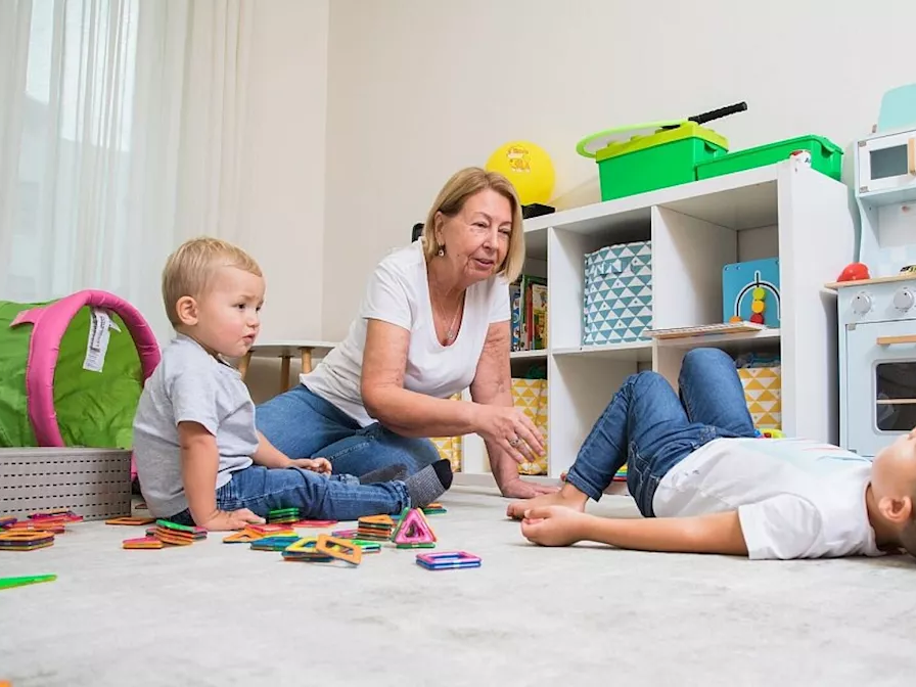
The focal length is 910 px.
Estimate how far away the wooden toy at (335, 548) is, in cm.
128.0
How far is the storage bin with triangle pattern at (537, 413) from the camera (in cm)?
307.4
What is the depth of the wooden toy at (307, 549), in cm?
130.4
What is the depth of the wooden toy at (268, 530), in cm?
158.3
